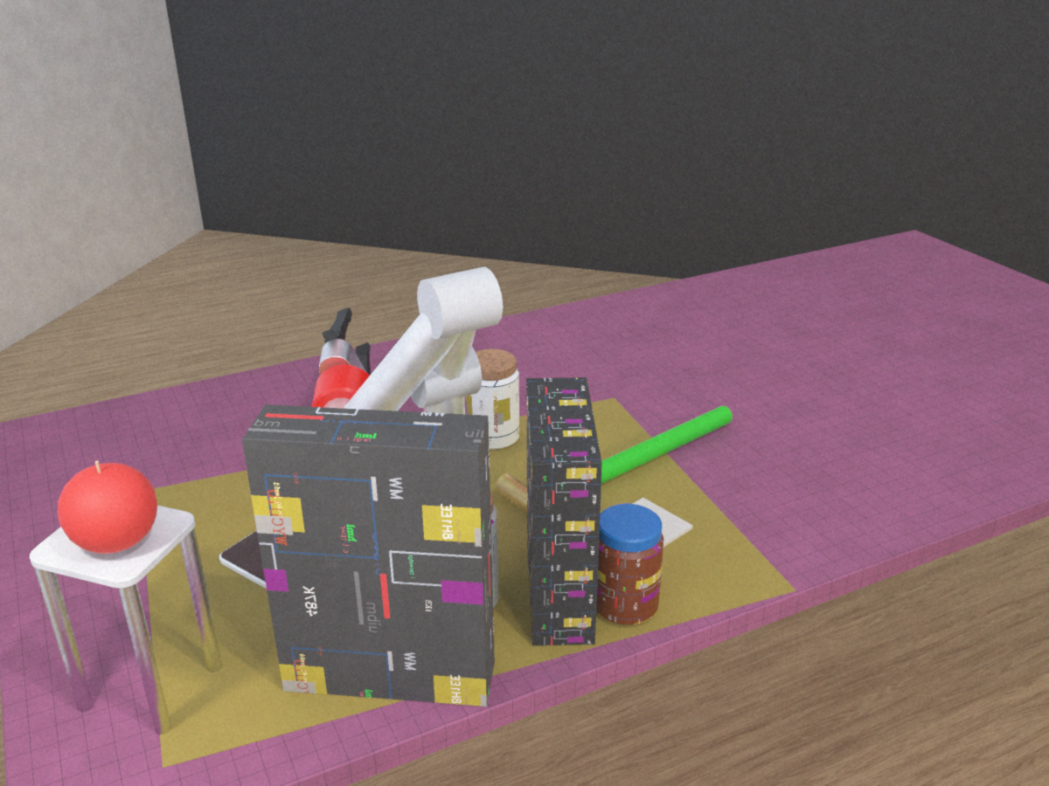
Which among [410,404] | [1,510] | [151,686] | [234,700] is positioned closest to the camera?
[151,686]

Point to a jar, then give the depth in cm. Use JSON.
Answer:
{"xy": [629, 563], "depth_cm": 95.5}

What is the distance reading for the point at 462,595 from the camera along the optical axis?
84.6 cm

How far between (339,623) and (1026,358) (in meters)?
1.135

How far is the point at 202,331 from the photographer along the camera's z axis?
11.959 feet

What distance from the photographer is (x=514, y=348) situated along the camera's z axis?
1.540 m

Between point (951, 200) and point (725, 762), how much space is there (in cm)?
247.4

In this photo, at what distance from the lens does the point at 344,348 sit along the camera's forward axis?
49.87 inches

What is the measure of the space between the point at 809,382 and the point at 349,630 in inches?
32.42

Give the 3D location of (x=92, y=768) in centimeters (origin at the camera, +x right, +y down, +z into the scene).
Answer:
(-36.5, 31.7, 85.0)

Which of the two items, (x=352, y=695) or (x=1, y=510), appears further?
(x=1, y=510)

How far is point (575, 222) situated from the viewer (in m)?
4.066

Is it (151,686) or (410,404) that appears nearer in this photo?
(151,686)

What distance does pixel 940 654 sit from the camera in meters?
2.192

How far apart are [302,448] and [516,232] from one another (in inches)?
135.73

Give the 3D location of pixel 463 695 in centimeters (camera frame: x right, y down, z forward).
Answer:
(-5.4, 27.2, 90.2)

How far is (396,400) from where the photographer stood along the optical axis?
3.601 ft

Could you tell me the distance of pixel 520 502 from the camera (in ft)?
3.792
